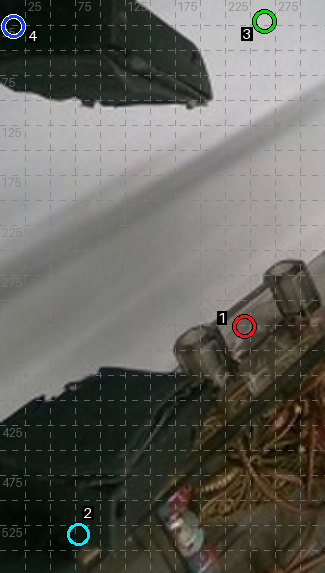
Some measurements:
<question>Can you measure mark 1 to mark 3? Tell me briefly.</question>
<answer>The distance of mark 1 from mark 3 is about 0.144 m.</answer>
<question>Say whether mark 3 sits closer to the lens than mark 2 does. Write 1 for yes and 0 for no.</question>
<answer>0</answer>
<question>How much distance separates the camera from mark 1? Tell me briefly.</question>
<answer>From the viewpoint of this photo, mark 1 is 0.115 m away.</answer>
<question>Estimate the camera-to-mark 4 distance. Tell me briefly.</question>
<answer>Relative to the camera, mark 4 sits at a depth of 0.069 m.</answer>
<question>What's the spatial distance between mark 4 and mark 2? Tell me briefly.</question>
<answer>Straight-line distance, mark 4 to mark 2: 0.067 m.</answer>
